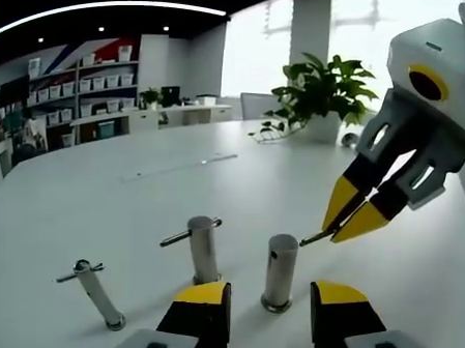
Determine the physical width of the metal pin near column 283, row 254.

1.8 cm

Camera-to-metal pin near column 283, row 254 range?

13.1 cm

